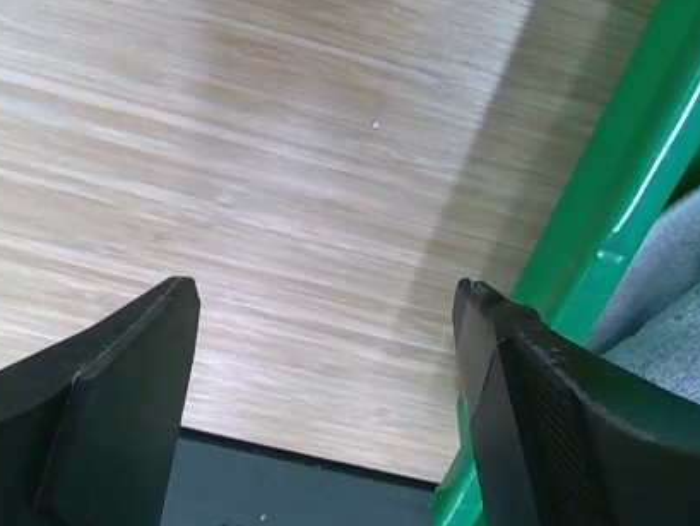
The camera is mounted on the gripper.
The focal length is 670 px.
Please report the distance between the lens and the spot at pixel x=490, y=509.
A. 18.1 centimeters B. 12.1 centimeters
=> B.
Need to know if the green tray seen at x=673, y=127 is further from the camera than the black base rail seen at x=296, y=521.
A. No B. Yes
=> A.
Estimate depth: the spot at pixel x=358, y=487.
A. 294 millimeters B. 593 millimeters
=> A.
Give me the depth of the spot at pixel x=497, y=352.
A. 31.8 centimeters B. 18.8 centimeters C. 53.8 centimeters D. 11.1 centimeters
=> D.
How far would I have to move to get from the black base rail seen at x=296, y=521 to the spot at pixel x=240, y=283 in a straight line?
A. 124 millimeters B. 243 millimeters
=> A.
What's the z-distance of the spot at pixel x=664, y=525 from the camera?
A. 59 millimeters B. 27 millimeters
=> A.
